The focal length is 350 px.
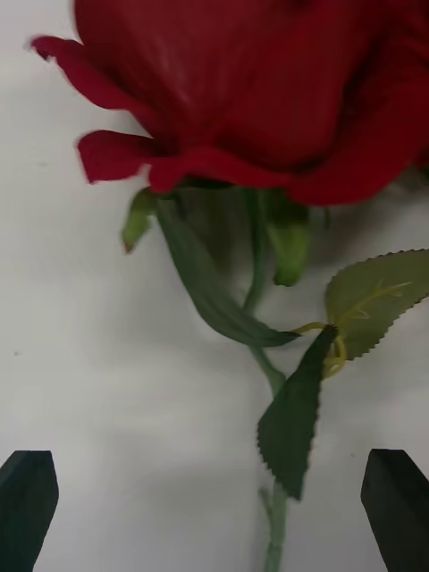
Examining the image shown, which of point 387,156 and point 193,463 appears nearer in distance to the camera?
point 387,156

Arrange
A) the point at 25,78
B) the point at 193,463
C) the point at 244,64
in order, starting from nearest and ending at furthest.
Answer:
the point at 244,64 → the point at 25,78 → the point at 193,463

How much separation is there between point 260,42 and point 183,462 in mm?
145

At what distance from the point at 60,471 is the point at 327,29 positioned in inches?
6.77

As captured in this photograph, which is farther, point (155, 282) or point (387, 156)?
point (155, 282)

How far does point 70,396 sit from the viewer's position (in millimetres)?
140

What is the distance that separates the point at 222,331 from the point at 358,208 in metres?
0.069

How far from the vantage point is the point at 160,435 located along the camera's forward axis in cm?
14.3

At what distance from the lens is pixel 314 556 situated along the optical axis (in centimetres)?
15.3

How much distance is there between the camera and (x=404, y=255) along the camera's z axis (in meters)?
0.116

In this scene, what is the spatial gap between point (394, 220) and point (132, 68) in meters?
0.107

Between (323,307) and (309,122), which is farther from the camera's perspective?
(323,307)

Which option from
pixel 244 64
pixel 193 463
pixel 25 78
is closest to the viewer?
pixel 244 64

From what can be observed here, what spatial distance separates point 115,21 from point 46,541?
0.188 meters

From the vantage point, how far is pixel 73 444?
0.469 ft

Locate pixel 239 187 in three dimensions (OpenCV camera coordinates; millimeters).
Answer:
(10, -36, 127)

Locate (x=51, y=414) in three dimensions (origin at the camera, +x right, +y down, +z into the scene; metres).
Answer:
(-0.065, 0.052, 0.141)

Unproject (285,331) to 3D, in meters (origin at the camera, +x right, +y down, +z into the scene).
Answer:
(0.028, 0.018, 0.137)

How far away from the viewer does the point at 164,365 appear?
13.9 cm

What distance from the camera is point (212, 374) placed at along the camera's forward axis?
0.140 metres

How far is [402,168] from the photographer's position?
80 mm

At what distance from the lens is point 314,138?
0.251 feet

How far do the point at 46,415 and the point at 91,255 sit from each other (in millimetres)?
68
